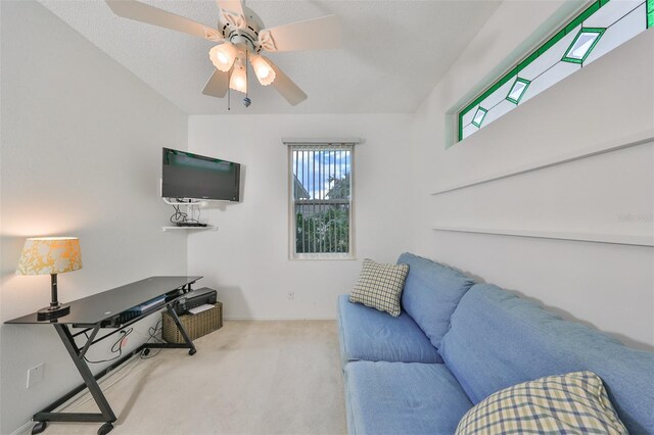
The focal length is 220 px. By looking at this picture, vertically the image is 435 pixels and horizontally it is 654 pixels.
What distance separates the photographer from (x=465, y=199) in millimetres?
1834

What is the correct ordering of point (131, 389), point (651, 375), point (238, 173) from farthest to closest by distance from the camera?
point (238, 173) → point (131, 389) → point (651, 375)

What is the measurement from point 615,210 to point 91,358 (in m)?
3.37

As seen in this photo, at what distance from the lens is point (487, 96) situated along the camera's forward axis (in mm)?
1761

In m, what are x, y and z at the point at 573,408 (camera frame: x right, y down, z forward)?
(0.67, 0.52, 0.61)

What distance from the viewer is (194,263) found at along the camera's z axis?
2.88 m

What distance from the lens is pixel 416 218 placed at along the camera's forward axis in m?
2.77

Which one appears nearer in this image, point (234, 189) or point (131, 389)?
point (131, 389)

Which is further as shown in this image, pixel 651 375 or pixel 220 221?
pixel 220 221

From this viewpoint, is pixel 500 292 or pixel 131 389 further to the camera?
pixel 131 389

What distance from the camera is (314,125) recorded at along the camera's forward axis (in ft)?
9.53

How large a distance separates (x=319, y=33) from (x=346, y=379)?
192 centimetres

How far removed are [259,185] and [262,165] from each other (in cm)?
26

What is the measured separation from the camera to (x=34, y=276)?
147 cm

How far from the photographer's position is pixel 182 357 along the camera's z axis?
209 cm

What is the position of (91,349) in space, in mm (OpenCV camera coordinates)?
(-1886, 1059, 1791)

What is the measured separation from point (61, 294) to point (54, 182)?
31.7 inches

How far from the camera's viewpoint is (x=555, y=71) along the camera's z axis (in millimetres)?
1185

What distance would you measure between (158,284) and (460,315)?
2457mm

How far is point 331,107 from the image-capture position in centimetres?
275

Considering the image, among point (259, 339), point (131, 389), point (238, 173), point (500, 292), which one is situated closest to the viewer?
point (500, 292)

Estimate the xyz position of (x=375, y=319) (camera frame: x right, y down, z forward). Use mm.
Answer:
(390, 817, 1798)

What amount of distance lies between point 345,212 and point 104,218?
2.41 meters
